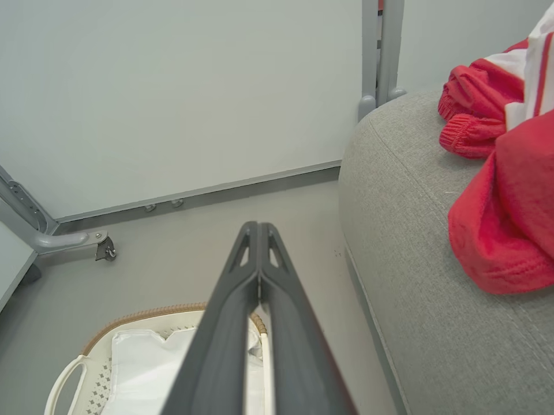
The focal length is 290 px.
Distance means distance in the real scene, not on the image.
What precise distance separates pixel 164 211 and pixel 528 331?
853mm

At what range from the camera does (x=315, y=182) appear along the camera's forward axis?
0.837m

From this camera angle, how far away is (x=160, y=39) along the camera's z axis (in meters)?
0.542

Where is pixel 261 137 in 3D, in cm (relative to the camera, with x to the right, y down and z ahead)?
(-3.9, -17.5, 70.9)

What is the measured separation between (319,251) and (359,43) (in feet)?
1.471

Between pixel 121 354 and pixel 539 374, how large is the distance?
1.658ft

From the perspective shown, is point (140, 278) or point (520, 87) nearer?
point (520, 87)

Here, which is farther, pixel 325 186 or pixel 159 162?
pixel 325 186

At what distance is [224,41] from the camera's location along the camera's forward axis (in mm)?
561

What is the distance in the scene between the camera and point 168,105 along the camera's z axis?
0.630 m

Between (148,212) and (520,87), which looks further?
(148,212)

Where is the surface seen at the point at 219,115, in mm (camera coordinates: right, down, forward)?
(-136, -217, 659)

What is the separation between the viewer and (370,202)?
356 mm

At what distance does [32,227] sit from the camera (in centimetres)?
68.5

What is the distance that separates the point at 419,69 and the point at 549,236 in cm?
59.4

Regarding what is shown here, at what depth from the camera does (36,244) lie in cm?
68.8

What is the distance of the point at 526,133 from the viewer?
0.187m

